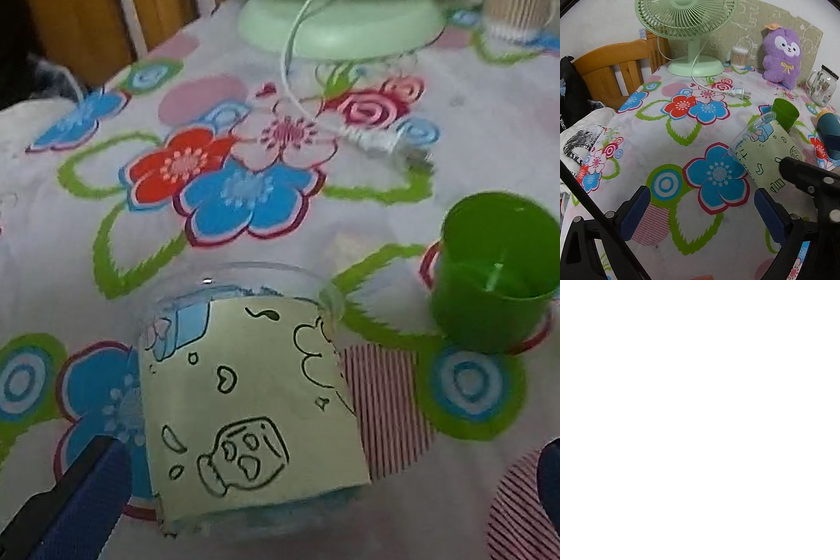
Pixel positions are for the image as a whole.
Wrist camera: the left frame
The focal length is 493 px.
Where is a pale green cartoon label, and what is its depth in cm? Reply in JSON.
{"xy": [243, 397], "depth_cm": 12.4}
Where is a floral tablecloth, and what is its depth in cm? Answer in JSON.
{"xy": [258, 557], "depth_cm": 15.8}
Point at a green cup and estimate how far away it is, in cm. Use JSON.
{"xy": [502, 270], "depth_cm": 21.1}
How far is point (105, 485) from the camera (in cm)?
9.5
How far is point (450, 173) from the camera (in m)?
0.261
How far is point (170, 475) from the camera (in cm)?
12.1
